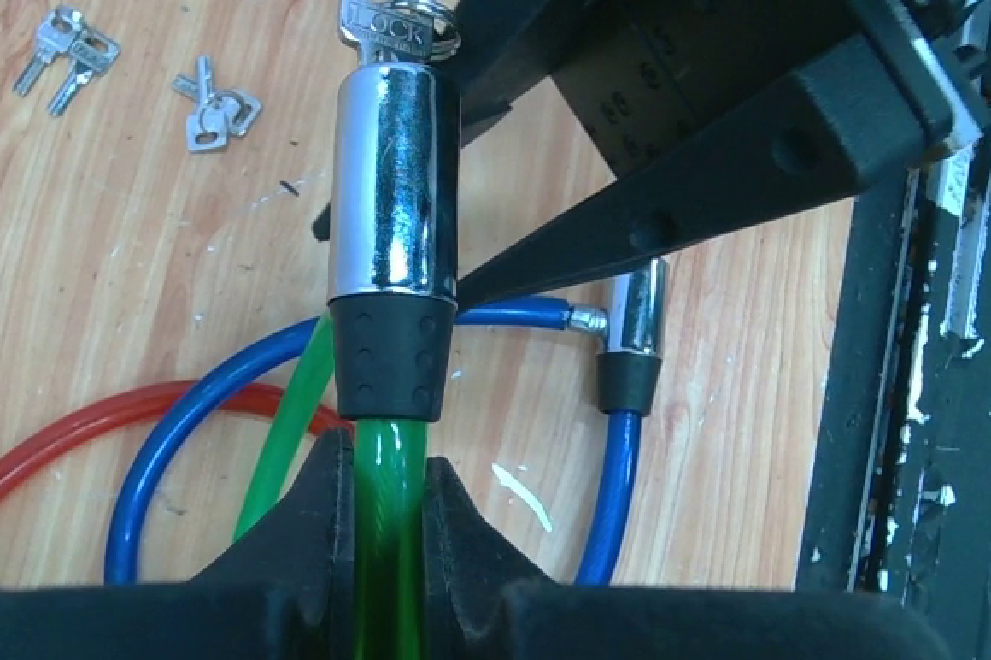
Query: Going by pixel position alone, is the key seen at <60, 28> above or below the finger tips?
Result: above
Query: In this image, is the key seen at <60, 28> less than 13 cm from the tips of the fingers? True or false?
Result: false
